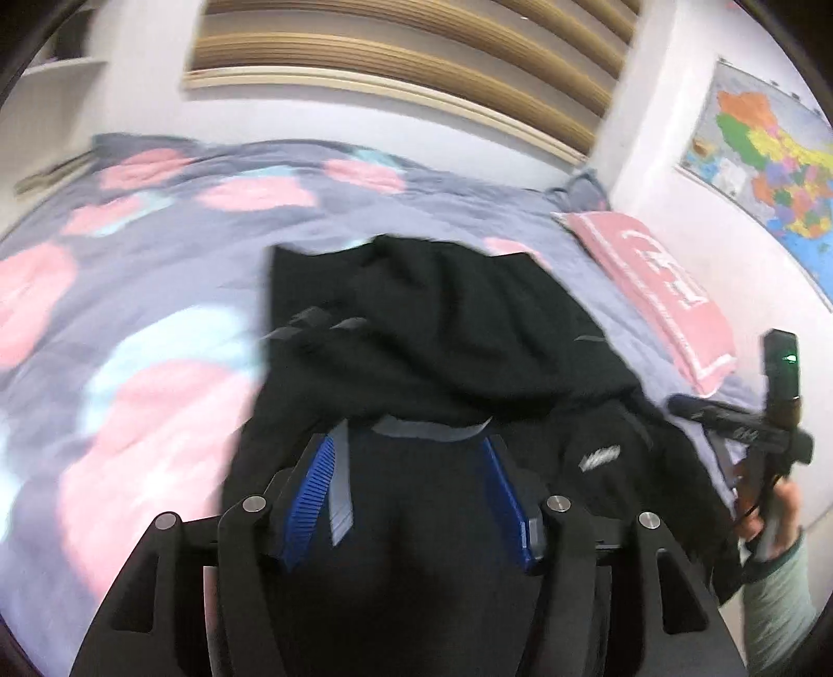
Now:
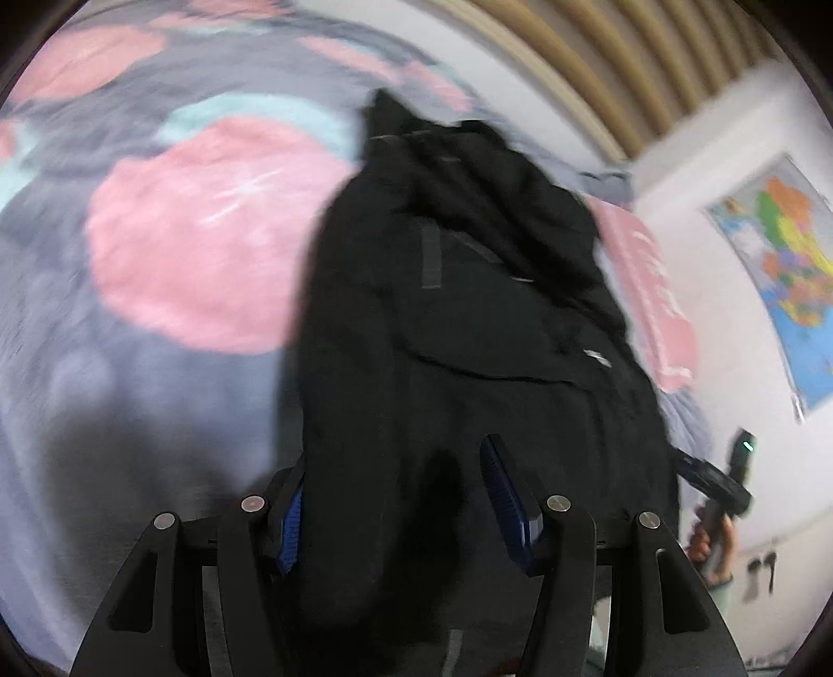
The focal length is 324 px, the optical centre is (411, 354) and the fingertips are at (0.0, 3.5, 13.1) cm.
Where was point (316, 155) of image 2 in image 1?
[217, 390]
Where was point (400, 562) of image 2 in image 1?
out of view
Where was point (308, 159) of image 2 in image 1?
[209, 401]
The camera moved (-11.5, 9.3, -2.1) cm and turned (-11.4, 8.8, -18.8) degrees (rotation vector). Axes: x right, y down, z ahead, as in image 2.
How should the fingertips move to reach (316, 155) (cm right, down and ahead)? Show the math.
In image 1: (217, 390)
Lens distortion: too large to triangulate
Depth by eye ≈ 21.9 cm
Right of the camera ≈ -7.8 cm
Down from the camera ≈ -16.2 cm
Offset = (right, down, depth) − fingertips = (-7.8, -16.2, 21.9) − (0.0, 3.5, 13.1) = (-7.8, -19.7, 8.8) cm
Is that point where the fingertips would close? no
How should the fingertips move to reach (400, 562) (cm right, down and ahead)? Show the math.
In image 1: out of view, so can't triangulate
Depth by eye ≈ 11.5 cm
Right of the camera ≈ -0.5 cm
Down from the camera ≈ 8.7 cm
Offset = (right, down, depth) − fingertips = (-0.5, 8.7, 11.5) − (0.0, 3.5, 13.1) = (-0.5, 5.2, -1.6) cm
Is that point where the fingertips would close? no
